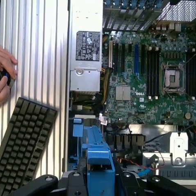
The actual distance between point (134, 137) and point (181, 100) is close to 212 mm.
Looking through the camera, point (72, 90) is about 333 mm away.
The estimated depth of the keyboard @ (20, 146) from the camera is 443 mm.
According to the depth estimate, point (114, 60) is 495 mm from the camera.
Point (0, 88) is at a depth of 419 mm.
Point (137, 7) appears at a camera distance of 394 mm.
